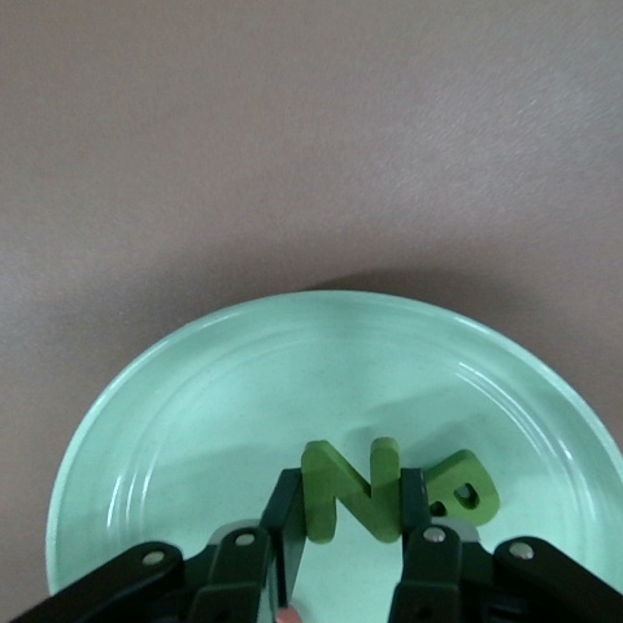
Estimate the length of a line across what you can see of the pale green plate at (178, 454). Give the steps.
Real size ≈ 17.0 cm
Opposite edges: (73, 437), (619, 453)
Size in pixels = √((619 − 73)² + (453 − 437)²) = 546 px
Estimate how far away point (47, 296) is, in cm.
17.7
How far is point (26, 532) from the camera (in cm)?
19.4
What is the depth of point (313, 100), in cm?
16.2
